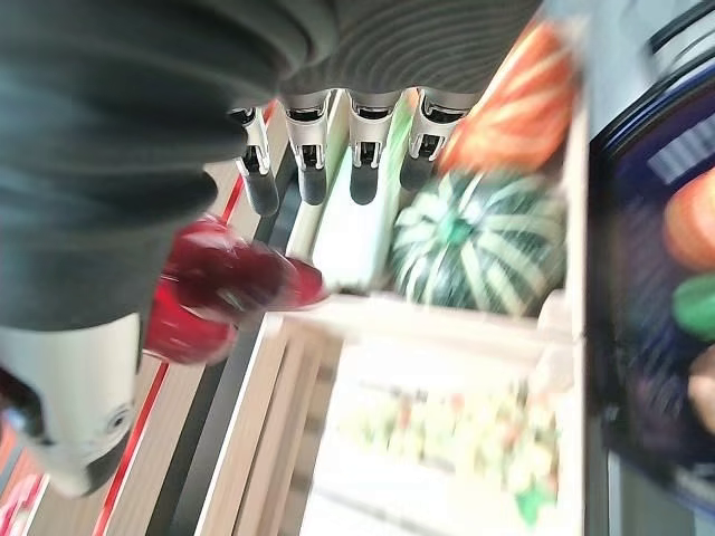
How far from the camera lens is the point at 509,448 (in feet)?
1.272

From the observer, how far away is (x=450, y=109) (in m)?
0.127

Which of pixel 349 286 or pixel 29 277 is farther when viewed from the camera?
pixel 349 286

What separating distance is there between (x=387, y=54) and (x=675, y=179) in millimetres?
607

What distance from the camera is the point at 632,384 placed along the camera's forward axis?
39.2 cm

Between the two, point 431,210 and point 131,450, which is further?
point 431,210

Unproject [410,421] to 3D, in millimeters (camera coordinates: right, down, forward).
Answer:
(85, 169, 449)

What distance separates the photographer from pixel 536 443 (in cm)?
37.6

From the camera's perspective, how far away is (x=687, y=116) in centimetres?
43.2

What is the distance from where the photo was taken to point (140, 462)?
1.309 feet

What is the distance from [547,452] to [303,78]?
0.418 m

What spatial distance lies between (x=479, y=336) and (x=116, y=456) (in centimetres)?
37.5

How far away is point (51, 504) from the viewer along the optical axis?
0.334 metres

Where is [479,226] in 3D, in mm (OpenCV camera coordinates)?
(164, -74, 425)

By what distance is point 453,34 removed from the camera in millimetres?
73

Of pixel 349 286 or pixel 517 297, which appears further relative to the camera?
pixel 349 286

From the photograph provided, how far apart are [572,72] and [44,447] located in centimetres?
57.1

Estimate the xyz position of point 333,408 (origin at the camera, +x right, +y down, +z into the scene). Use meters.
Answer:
(-0.014, 0.181, 0.534)

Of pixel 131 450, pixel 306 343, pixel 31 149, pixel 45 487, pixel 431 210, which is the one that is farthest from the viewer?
pixel 306 343

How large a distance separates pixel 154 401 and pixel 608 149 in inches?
26.00

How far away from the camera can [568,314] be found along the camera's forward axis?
1.173ft

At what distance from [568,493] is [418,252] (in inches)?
11.33

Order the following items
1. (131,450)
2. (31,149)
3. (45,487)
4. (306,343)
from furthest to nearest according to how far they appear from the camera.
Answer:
1. (306,343)
2. (131,450)
3. (45,487)
4. (31,149)
